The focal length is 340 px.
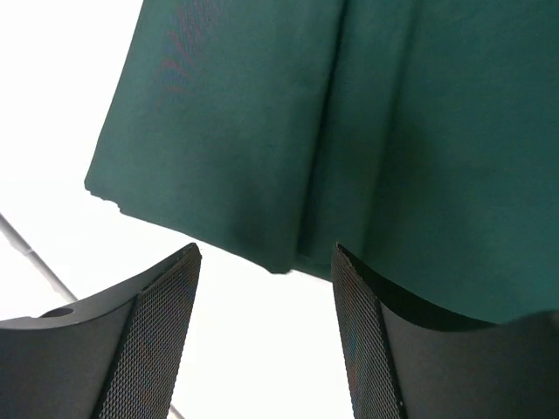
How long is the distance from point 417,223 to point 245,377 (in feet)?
0.702

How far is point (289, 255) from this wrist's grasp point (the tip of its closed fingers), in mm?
49

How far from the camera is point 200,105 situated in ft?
0.591

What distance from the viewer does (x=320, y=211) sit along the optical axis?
0.596ft

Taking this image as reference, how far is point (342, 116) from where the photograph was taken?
6.27 inches

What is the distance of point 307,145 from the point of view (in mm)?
167

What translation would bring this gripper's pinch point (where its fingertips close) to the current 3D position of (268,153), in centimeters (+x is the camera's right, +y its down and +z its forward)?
(0.1, -4.8, 2.5)

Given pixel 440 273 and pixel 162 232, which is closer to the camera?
pixel 440 273

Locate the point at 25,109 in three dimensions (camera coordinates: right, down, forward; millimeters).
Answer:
(-191, -79, 254)

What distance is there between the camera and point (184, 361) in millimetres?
328

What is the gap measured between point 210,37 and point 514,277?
187 millimetres

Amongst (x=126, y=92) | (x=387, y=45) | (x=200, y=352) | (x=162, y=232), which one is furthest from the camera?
(x=200, y=352)

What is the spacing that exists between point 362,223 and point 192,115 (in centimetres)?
10.7

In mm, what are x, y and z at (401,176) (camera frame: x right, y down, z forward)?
(58, -18, 162)

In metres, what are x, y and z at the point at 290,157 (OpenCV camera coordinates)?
(0.005, -0.029, 0.171)

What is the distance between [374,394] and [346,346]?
0.033 metres

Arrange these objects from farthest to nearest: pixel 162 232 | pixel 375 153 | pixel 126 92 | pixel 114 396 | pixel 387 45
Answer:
pixel 162 232
pixel 126 92
pixel 375 153
pixel 387 45
pixel 114 396

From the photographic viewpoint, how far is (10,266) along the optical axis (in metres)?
0.380

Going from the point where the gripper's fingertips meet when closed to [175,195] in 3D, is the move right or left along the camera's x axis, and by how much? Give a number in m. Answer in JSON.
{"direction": "left", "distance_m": 0.055}

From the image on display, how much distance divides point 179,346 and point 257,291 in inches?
4.94

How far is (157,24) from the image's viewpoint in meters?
0.175

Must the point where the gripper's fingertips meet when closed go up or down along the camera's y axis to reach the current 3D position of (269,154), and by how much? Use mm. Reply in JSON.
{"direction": "up", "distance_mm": 47}

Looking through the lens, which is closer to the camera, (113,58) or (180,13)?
(180,13)

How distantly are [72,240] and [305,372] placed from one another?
236 mm

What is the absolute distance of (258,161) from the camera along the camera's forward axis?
0.178 m

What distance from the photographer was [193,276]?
139 mm

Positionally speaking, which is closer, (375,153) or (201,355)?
(375,153)
